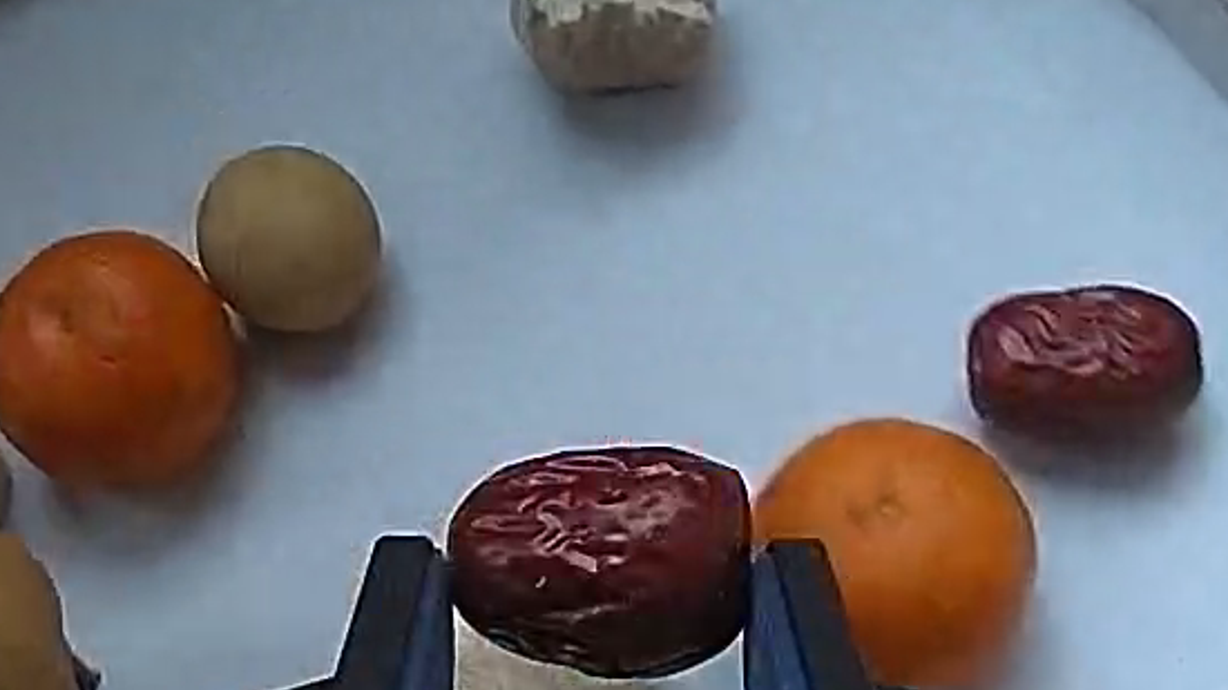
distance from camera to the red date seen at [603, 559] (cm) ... 11.5
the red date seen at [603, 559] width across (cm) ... 2.6
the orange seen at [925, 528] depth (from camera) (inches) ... 5.3
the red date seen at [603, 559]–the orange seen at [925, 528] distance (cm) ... 3.8
